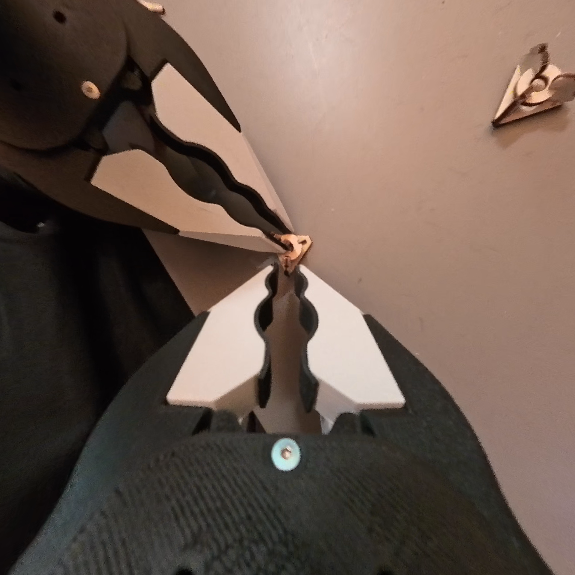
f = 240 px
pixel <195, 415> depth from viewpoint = 0.06 metres.
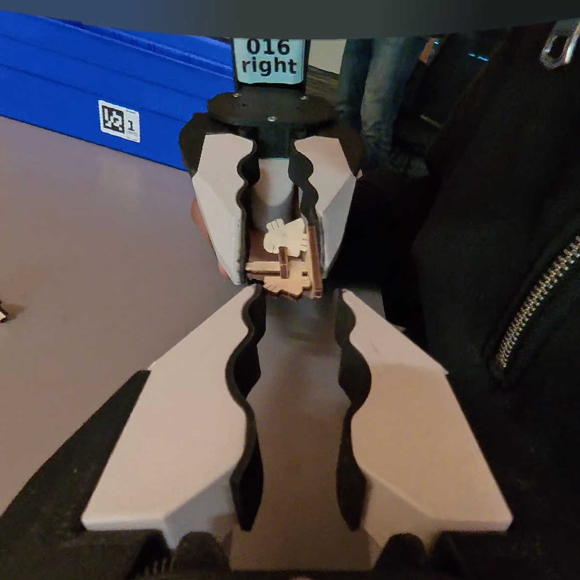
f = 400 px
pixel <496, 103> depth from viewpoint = 0.20 metres.
